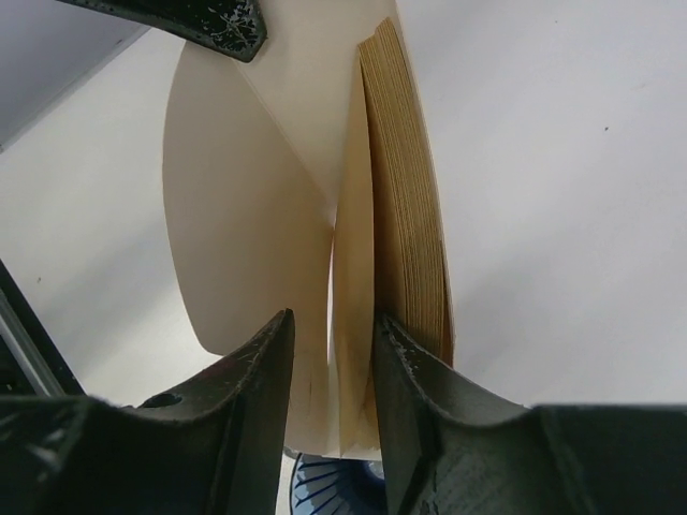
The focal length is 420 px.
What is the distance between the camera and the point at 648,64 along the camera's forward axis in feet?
1.30

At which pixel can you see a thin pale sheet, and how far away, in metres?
(353,279), 0.143 metres

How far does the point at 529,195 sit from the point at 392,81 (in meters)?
0.31

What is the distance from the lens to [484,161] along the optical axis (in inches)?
15.72

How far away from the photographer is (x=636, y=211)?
1.223ft

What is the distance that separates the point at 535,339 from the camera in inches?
14.26

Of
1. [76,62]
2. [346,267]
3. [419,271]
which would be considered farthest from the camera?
[76,62]

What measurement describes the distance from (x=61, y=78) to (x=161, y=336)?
0.37 meters

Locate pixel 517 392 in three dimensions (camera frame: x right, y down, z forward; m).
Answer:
(0.148, 0.112, 0.356)

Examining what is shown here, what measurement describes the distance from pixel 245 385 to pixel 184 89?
0.295ft

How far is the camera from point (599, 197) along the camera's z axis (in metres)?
0.38

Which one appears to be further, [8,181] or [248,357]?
[8,181]

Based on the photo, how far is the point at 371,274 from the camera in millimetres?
135

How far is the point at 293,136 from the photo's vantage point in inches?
5.92

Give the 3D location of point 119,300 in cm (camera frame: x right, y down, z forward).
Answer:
(-22.4, 4.0, 41.8)

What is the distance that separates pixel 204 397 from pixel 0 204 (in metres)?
0.53

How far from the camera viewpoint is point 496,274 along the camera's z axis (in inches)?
14.86

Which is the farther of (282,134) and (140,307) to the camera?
(140,307)
